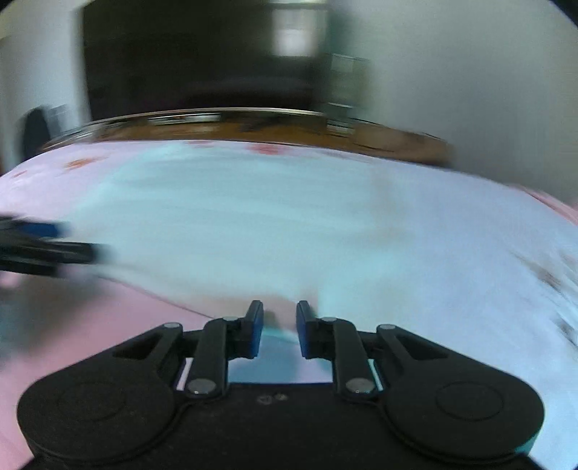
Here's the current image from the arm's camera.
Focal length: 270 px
the cloth @ column 253, row 224 camera range (centimetres) = 21.6
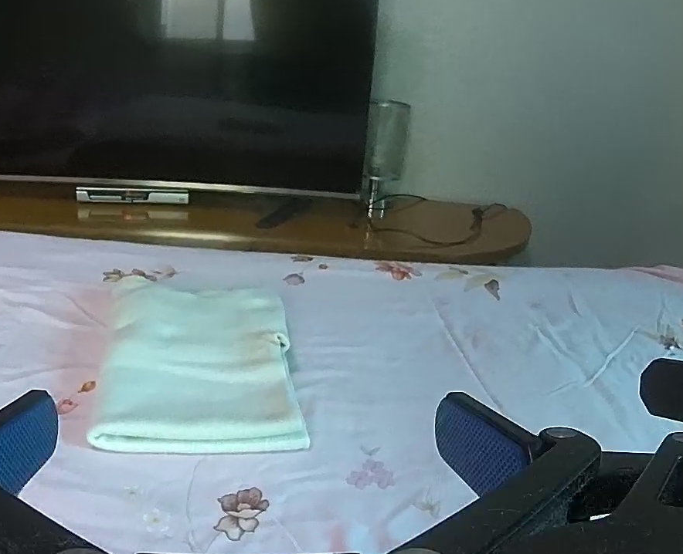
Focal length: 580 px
the pink floral bed sheet @ column 404, row 342 camera range (centimetres) = 65.5
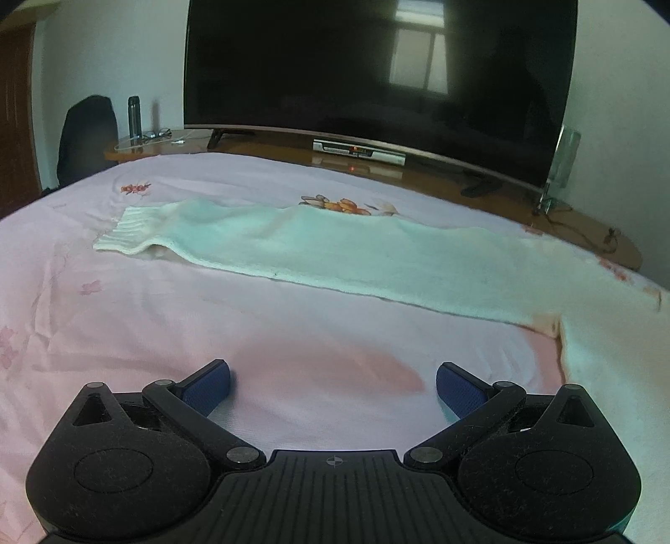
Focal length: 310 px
the wooden bench @ column 419, row 168 camera range (centimetres) = 83.7
